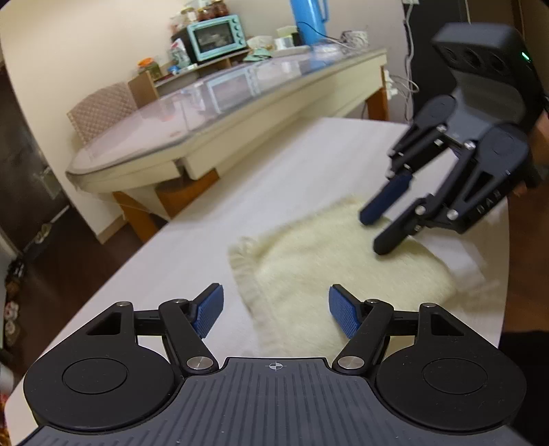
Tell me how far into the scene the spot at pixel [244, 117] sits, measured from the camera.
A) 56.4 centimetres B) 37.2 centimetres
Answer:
B) 37.2 centimetres
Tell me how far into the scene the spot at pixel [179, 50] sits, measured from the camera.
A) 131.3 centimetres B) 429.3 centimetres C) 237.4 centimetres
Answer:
A) 131.3 centimetres
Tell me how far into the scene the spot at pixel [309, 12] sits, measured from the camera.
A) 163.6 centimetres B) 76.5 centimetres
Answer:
B) 76.5 centimetres
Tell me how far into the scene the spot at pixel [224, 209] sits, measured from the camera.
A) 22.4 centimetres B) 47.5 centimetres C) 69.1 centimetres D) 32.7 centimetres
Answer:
D) 32.7 centimetres
